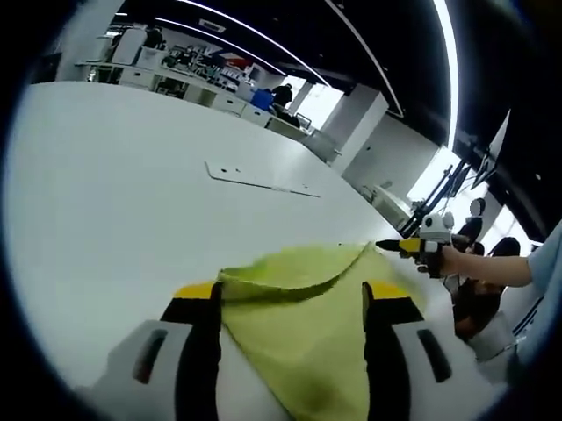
[INFO] the surface at (307, 101) camera depth: 543.0 centimetres
[INFO] measured depth of the person at pixel (282, 89): 395.6 centimetres
[INFO] the yellow-green garment at pixel (307, 324) camera distance: 14.8 centimetres
[INFO] depth to the surface at (297, 92): 562.9 centimetres
